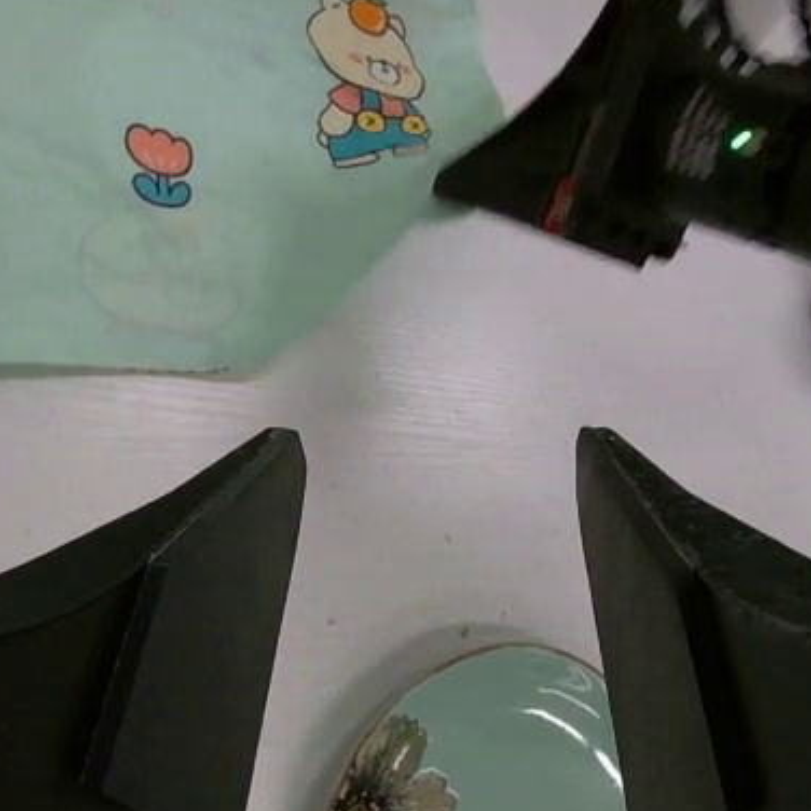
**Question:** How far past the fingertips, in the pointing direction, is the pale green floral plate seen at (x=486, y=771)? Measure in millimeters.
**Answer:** 14 mm ahead.

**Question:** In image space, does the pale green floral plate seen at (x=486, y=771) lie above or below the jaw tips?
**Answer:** In the image, the pale green floral plate seen at (x=486, y=771) is below the jaw tips.

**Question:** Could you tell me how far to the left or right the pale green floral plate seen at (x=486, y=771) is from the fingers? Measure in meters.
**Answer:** Should be 0.015 m to the right.

